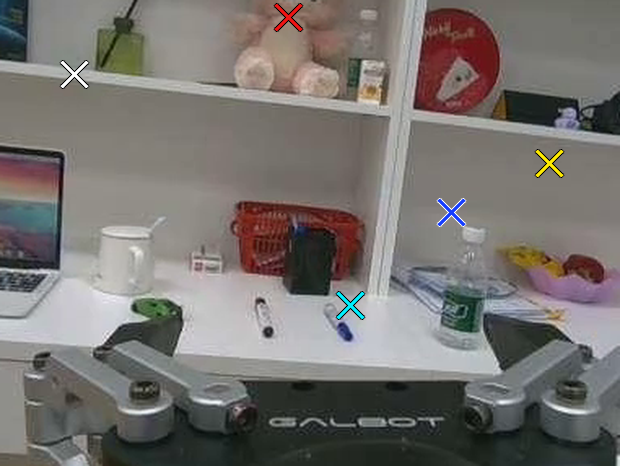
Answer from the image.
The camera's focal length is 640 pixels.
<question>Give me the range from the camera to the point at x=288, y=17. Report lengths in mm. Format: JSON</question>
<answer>{"value_mm": 1189}</answer>
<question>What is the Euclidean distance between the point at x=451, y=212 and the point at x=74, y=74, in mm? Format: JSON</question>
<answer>{"value_mm": 834}</answer>
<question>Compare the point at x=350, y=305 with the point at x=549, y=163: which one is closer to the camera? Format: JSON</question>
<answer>{"value": "point at x=350, y=305"}</answer>
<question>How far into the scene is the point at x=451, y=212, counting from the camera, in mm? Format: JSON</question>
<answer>{"value_mm": 1417}</answer>
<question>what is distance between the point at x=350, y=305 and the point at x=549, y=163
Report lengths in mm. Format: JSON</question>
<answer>{"value_mm": 629}</answer>
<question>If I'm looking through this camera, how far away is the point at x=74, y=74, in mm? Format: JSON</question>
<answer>{"value_mm": 1010}</answer>
